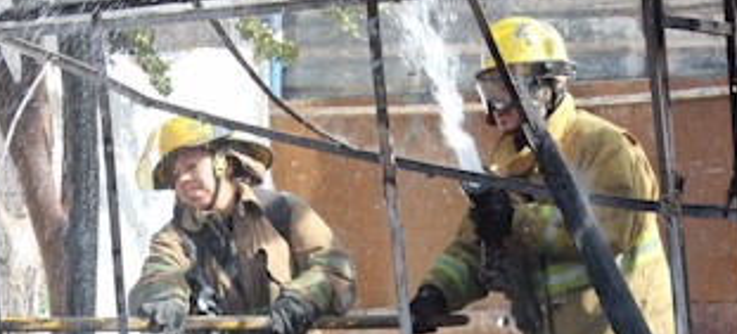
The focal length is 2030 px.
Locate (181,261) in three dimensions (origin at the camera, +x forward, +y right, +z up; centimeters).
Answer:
(700, -65, -33)

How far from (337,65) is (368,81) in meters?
0.29

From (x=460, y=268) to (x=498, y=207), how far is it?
0.28 m

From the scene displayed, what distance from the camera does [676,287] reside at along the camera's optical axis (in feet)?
18.4

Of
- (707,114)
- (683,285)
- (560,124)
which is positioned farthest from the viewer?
(707,114)

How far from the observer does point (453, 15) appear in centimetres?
1284

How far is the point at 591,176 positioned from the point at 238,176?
1323 millimetres

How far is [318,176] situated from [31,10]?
6.22 meters

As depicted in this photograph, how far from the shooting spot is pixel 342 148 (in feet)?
21.0

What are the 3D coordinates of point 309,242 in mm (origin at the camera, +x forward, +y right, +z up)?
(7093, -207, -265)

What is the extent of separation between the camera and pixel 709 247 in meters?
11.3

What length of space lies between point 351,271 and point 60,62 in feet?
4.18

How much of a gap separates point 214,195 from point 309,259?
411mm

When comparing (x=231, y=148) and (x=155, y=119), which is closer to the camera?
(x=231, y=148)

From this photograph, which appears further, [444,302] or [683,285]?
[444,302]

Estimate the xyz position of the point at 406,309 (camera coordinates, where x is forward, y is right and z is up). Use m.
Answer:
(5.84, 0.11, -0.41)

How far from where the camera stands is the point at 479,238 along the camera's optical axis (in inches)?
269

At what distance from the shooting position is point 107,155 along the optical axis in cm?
601

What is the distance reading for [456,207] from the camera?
11815mm

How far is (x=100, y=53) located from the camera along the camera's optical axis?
270 inches

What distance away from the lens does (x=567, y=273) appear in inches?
262

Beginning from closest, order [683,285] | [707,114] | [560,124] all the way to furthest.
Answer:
[683,285], [560,124], [707,114]

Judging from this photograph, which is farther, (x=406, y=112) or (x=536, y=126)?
(x=406, y=112)
